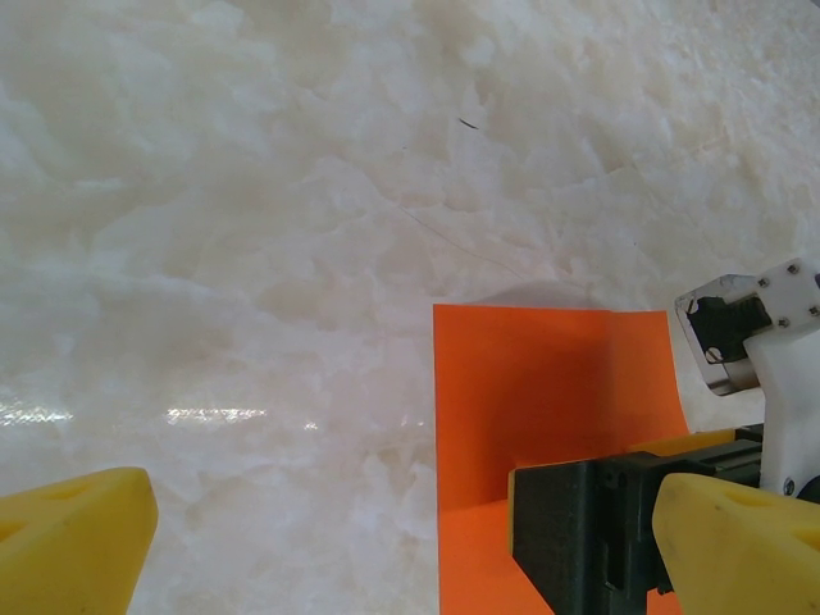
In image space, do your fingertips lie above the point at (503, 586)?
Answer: yes
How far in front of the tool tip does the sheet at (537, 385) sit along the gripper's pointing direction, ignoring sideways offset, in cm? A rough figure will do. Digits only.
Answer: 14
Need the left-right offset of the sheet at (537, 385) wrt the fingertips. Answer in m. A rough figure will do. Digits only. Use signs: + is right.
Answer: 0.07
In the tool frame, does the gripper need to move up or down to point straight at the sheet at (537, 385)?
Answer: down
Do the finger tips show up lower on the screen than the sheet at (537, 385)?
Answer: yes
